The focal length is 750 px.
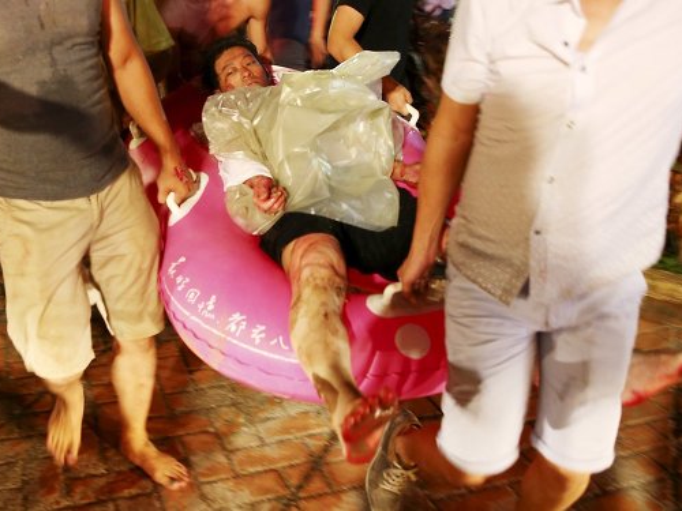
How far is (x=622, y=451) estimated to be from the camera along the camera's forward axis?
9.42 ft

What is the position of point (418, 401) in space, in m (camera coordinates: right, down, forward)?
(0.32, 0.60, 3.10)

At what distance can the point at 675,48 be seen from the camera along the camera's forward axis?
1486 millimetres

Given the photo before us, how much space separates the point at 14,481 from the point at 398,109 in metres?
2.21

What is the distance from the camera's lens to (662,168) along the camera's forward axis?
1.66m

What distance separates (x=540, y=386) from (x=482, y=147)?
653 millimetres

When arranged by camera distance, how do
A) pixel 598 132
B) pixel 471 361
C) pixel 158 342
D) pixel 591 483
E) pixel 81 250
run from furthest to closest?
pixel 158 342 > pixel 591 483 > pixel 81 250 > pixel 471 361 > pixel 598 132

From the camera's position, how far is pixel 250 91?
3.05 metres

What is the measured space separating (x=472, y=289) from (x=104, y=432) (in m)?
1.71

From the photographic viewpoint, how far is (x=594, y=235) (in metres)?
1.64

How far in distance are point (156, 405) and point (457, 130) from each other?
186 cm

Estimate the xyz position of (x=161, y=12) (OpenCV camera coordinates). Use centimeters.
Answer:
(-97, -132, 403)

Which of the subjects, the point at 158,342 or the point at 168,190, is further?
the point at 158,342

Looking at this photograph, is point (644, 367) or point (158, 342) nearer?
point (644, 367)

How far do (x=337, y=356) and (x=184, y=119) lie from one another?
5.67 feet

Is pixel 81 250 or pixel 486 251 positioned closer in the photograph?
pixel 486 251

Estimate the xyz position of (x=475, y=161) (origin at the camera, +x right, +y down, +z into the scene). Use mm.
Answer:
(309, -217, 1733)

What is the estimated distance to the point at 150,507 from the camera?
2.51m

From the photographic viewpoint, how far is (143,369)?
2.55 meters

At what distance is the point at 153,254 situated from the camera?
2451 millimetres

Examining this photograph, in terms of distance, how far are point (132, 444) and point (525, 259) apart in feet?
5.38

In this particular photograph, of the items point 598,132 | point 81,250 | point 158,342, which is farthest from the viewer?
point 158,342

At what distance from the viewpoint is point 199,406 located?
3.02 m
